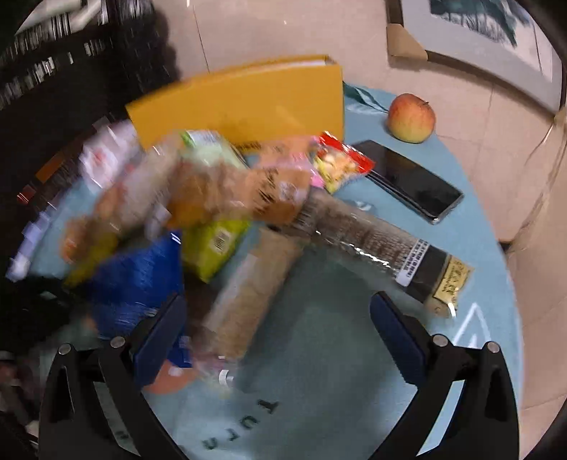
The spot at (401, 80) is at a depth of 39 centimetres.
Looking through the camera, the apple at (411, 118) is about 25 centimetres away.
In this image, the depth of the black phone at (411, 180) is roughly 21 centimetres.
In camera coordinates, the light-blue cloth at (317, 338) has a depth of 13 centimetres.
